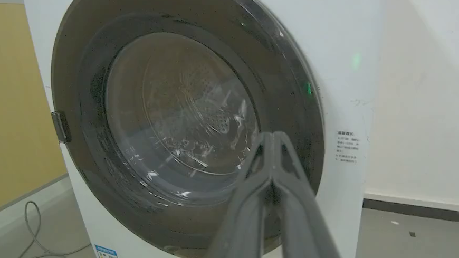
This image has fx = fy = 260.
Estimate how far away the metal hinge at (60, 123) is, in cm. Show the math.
Real size ≈ 5.9 cm
Edge pixels: (57, 111), (66, 142)
Apparent size = √((66 − 57)² + (142 − 111)²) = 32 px
Depth = focal length × real size ÷ apparent size = 260 × 5.9 ÷ 32 = 47.9 cm
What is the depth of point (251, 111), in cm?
42.9
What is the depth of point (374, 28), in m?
0.306
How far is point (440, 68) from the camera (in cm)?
72.4
